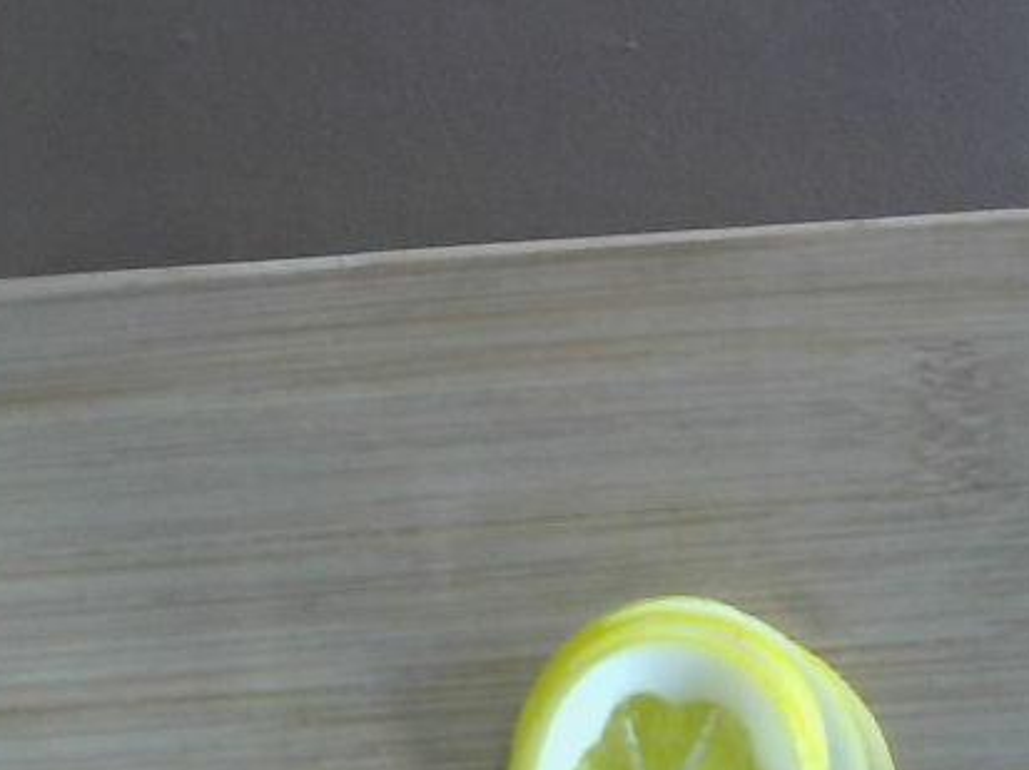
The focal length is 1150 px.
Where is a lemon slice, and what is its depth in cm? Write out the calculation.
Pixel: (668, 753)
Endpoints: (516, 742), (823, 742)
Size in the image = 823 − 516 = 307 px
True size ≈ 3.7 cm
Depth = focal length × true size / size in the image = 1150 × 3.7 / 307 = 13.9 cm
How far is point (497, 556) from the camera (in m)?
0.178
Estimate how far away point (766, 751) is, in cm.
13.7
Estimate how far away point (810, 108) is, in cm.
19.9
